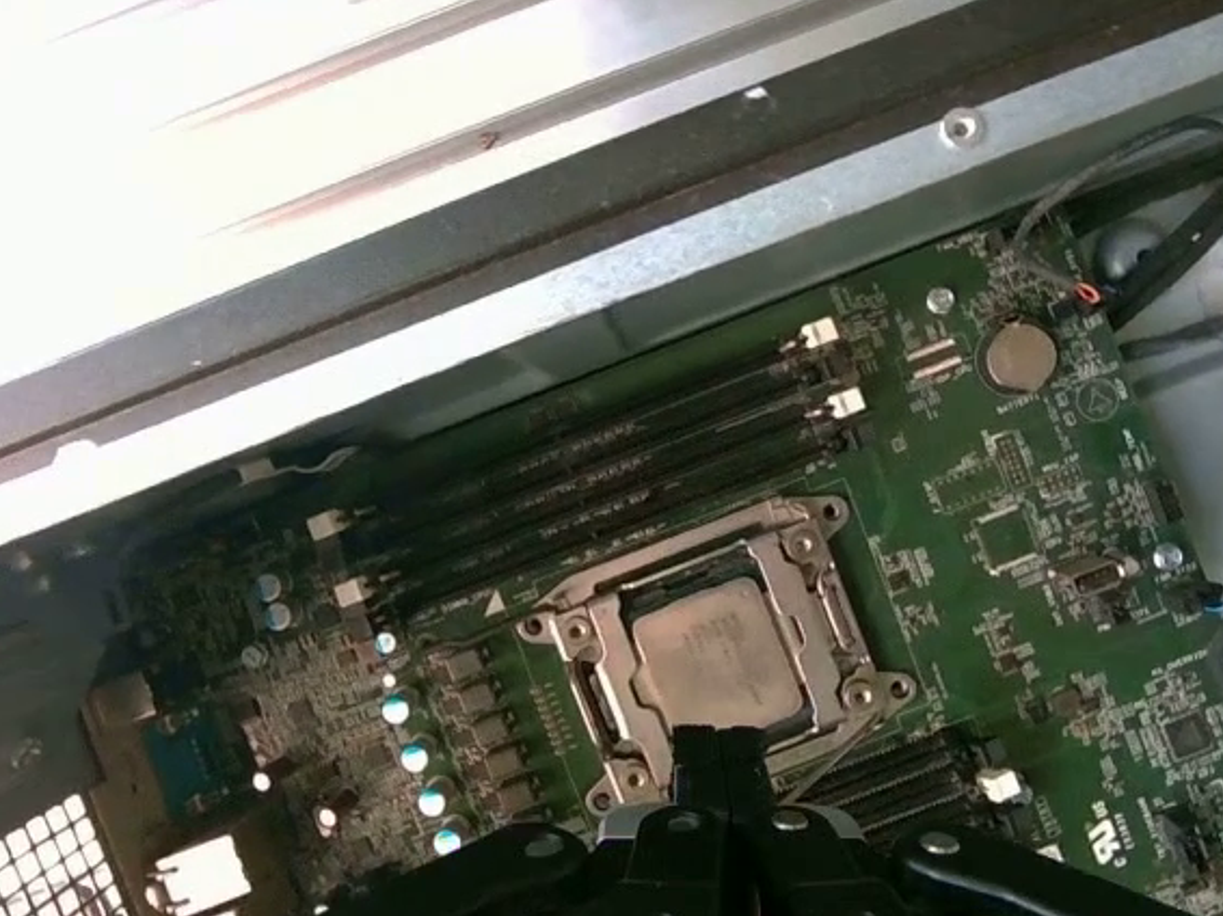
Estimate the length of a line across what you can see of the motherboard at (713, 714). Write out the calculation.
Real size: about 28.3 cm
Edge pixels: (288, 853), (1194, 558)
Size in the image = sqrt((1194 - 288)^2 + (853 - 558)^2) = 953 px
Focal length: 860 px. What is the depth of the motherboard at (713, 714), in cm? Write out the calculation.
Depth = focal length * real size / size in the image = 860 * 28.3 / 953 = 25.5 cm
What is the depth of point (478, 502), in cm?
25.3
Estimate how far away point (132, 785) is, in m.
0.233
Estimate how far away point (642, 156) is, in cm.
10.2
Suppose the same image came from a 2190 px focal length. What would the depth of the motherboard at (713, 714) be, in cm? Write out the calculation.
Depth = focal length * real size / size in the image = 2190 * 28.3 / 953 = 65.0 cm
